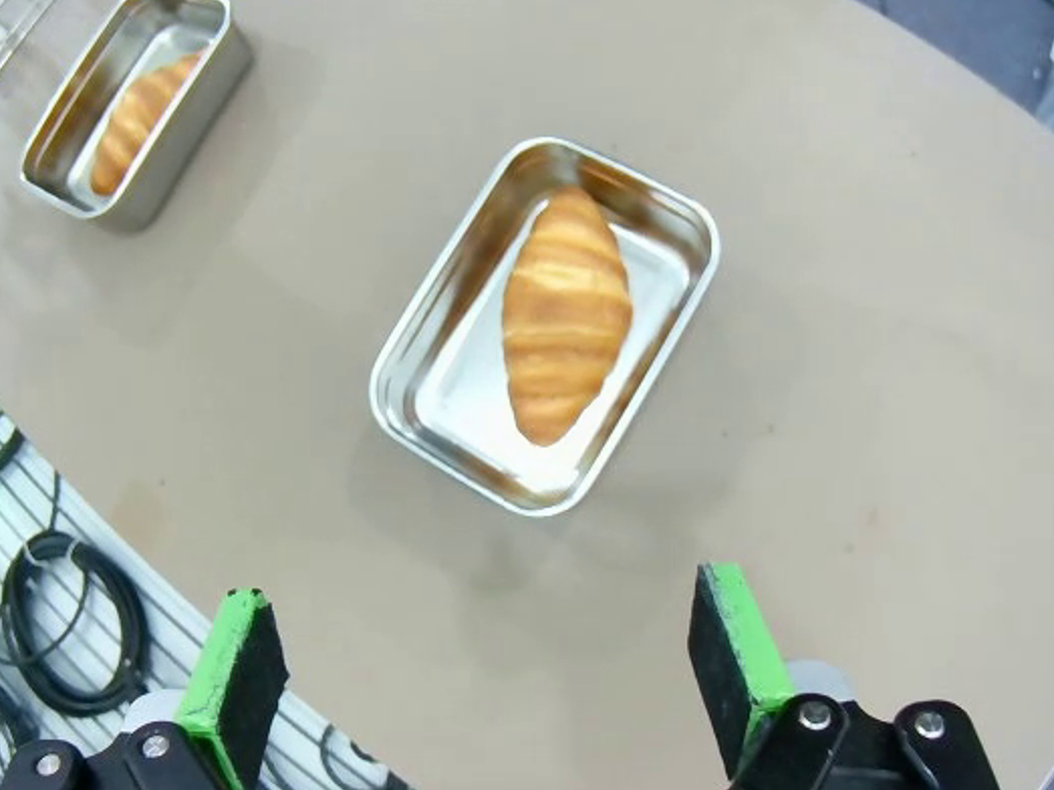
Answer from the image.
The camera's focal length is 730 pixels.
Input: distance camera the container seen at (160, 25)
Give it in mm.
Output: 490mm
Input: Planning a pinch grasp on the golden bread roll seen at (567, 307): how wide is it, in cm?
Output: 6.8cm
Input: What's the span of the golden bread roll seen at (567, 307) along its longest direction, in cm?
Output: 12.4cm
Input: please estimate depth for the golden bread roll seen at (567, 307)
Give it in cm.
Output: 37.1cm
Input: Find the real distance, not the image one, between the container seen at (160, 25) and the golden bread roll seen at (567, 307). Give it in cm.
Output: 41.5cm
